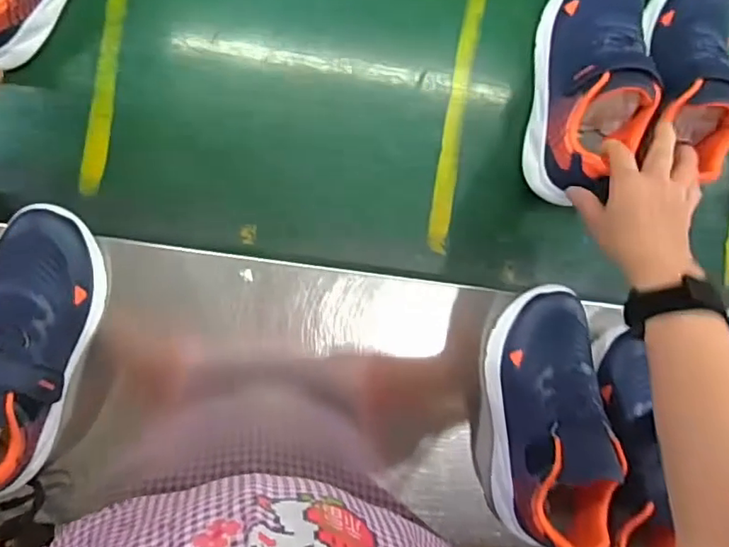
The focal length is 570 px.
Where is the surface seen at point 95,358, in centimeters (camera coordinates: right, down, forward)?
(-26.0, 8.1, 53.7)

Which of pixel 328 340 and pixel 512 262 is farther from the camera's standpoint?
pixel 512 262

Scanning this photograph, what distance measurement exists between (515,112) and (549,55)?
0.218ft

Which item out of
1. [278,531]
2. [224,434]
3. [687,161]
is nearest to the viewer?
[278,531]

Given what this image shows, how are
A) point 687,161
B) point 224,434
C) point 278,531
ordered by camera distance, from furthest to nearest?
point 224,434 > point 687,161 > point 278,531

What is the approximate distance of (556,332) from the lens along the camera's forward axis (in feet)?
1.84

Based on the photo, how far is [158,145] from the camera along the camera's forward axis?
544 mm

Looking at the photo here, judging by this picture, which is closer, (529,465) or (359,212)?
(529,465)

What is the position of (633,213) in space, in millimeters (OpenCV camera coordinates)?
(214, -50, 465)

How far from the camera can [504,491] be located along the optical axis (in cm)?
58.5

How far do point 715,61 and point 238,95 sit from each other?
0.47 meters

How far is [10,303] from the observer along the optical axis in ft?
1.44

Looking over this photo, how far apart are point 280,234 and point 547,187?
28.1cm

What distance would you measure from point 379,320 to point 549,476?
0.20 m

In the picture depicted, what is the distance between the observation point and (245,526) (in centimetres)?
40.7

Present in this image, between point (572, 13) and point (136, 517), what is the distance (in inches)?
24.30

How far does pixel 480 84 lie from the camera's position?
2.006 ft

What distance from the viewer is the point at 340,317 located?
0.57 m

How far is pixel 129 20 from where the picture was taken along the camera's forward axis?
0.52m

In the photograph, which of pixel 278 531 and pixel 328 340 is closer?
pixel 278 531

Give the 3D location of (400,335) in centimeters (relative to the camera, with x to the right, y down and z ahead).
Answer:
(3.3, 5.9, 56.1)

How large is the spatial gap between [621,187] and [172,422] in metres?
0.47

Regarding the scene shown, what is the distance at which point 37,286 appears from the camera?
1.479 feet
